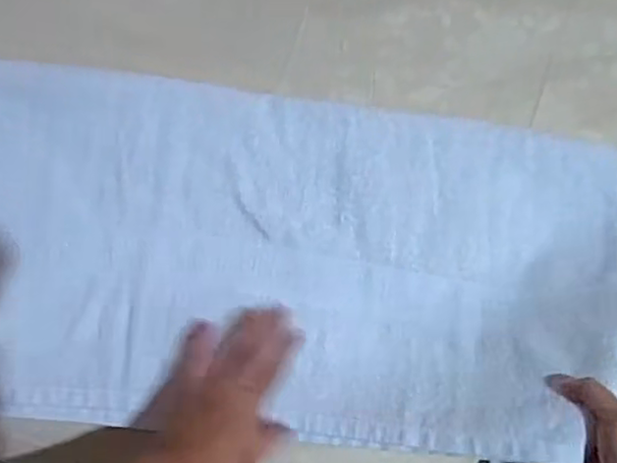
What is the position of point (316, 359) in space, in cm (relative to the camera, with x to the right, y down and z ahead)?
(0.7, 12.2, 61.3)

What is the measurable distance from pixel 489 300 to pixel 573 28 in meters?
0.294

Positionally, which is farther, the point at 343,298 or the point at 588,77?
the point at 588,77

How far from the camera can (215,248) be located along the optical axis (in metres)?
0.616

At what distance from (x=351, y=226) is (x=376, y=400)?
16.5 centimetres

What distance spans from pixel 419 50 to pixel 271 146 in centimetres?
17.7

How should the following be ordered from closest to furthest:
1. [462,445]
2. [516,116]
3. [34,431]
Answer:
1. [462,445]
2. [34,431]
3. [516,116]

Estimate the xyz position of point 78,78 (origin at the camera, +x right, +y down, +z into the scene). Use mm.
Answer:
(-211, -138, 600)

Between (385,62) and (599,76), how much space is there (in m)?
0.221

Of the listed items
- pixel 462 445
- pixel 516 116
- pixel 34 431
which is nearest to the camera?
pixel 462 445

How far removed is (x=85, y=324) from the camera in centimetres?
59.7

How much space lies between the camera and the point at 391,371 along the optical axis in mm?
608

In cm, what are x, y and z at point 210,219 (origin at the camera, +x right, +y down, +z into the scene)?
(-9.4, -1.0, 61.8)

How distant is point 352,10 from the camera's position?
0.670m

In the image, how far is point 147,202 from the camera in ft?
2.005

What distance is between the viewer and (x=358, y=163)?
63.5cm

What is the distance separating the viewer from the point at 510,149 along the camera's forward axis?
0.657m

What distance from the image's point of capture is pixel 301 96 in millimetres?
648

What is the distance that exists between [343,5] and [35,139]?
0.325 m

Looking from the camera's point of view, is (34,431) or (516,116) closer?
(34,431)

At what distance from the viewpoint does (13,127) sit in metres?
0.592

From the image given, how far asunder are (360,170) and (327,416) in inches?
9.24
